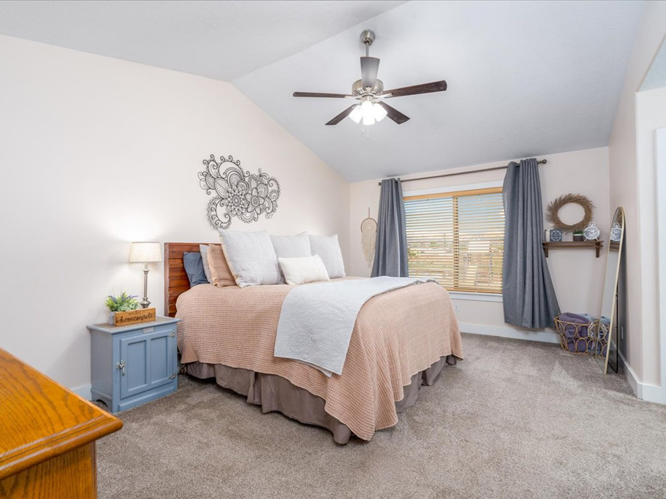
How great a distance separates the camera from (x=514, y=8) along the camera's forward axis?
253 cm

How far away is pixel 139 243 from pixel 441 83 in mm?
2550

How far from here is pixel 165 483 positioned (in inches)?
62.8

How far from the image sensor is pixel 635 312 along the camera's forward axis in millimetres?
2671

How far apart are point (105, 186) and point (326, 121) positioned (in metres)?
2.48

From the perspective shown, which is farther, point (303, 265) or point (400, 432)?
point (303, 265)

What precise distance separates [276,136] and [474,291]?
324 cm

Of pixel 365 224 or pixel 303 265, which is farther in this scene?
pixel 365 224

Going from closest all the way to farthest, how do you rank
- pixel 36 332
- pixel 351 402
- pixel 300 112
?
1. pixel 351 402
2. pixel 36 332
3. pixel 300 112

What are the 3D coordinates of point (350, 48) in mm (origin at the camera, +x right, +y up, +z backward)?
(150, 1742, -3037)

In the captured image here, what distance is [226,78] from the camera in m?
3.59

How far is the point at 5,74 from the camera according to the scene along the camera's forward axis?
2249 mm

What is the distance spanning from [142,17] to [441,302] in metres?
3.06

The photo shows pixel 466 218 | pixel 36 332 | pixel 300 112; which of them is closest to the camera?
pixel 36 332

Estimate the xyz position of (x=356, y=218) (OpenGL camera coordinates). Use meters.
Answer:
(0.37, 0.50, -5.67)

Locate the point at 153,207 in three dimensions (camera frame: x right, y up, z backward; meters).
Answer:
(-1.58, 0.37, -3.04)

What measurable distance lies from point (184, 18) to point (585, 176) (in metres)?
4.26

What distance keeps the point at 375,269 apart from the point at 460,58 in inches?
115

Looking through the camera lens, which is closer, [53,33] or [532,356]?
[53,33]

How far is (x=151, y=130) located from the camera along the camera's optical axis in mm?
3033

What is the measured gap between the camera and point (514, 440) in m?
1.98

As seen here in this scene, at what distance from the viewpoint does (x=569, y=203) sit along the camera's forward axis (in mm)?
4066

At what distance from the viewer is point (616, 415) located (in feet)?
7.52
